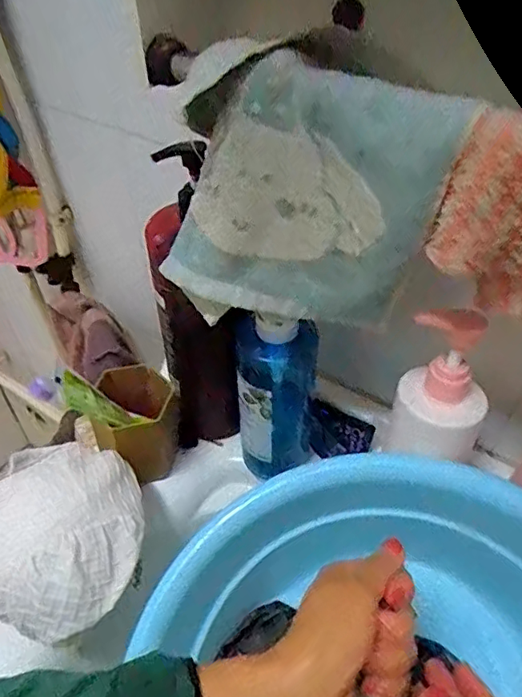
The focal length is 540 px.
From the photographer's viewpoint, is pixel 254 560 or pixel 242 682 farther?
pixel 254 560

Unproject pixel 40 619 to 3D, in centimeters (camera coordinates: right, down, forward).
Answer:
(-16.0, 19.6, 39.2)

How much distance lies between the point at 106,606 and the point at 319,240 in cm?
31.0

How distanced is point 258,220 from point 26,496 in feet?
0.959

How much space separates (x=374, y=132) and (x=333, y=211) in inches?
2.11

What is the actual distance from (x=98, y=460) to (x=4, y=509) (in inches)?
3.20

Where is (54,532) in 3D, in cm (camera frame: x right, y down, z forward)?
(-15.6, 13.8, 40.8)

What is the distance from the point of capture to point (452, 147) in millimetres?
279

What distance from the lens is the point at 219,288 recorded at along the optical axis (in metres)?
0.391

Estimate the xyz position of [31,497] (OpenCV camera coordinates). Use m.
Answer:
(-0.187, 0.121, 0.441)

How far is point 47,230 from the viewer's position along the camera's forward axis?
70.7 centimetres

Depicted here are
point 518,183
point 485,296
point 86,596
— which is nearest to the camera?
point 518,183

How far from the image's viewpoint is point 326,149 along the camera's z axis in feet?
1.038

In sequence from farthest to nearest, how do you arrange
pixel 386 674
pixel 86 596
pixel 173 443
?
pixel 173 443
pixel 86 596
pixel 386 674

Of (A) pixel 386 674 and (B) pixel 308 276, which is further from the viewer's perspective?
(B) pixel 308 276

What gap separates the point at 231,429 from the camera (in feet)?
1.925

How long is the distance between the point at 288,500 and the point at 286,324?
0.138m

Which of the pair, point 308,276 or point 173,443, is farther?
point 173,443

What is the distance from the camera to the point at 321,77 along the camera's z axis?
303 mm

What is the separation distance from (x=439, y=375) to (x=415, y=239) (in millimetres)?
136

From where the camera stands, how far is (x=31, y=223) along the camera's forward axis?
2.334 ft

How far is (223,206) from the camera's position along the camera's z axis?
36.3 cm

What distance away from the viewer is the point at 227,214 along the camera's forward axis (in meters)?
0.365
